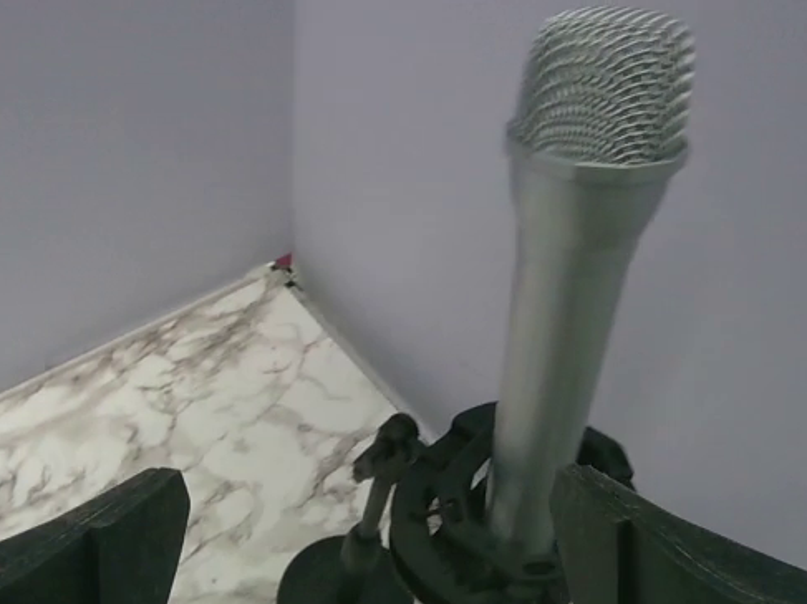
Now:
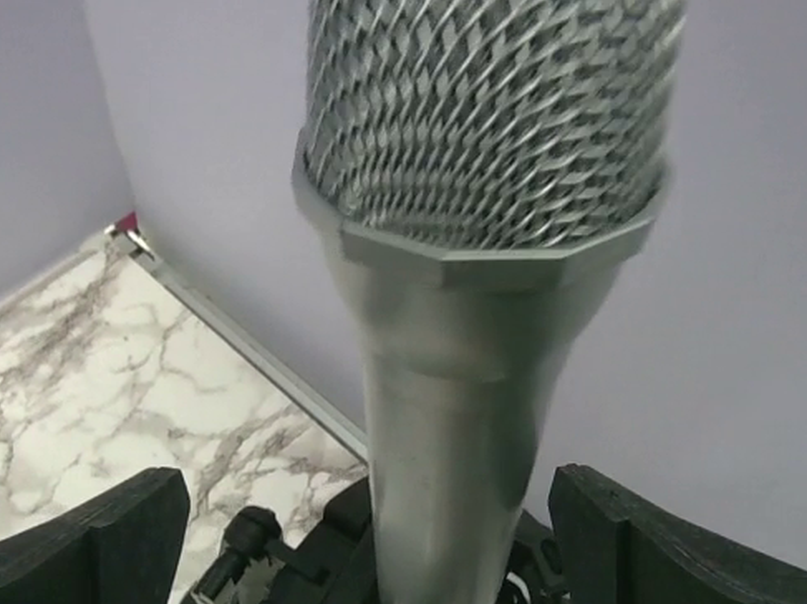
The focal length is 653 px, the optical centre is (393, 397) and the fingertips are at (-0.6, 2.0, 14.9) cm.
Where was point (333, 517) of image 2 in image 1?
[456, 431]
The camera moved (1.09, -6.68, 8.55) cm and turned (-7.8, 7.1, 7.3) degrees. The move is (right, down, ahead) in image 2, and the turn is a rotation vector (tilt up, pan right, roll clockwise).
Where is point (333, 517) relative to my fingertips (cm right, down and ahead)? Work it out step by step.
Match in image 1: (456, 431)
Lens distortion: small
Corrected for the turn = (456, 431) rotated by (7.8, -7.1, -7.3) degrees = (373, 339)
Shift in y = 339 - 517 = -178 px
Pixels from centre = 339 - 397 = -58 px
Depth = (focal length × move down - pixels from centre × move ahead) / shift = (653 × (-6.68) - (-58) × 8.55) / (-178) = (-4362.04 - (-495.9)) / (-178) = -3866.14 / (-178) = 21.7 cm
Right of the camera = (x - centre x) × depth / focal length = (333 - 393) × 21.7 / 653 = -2.0 cm
Down from the camera = (y - centre y) × depth / focal length = (517 - 397) × 21.7 / 653 = 4.0 cm
Offset = (right, down, depth) - fingertips = (-2.0, 4.0, 21.7) - (-0.6, 2.0, 14.9) = (-1.4, 2.0, 6.8) cm
If I closed now, would that point be between the fingertips? no
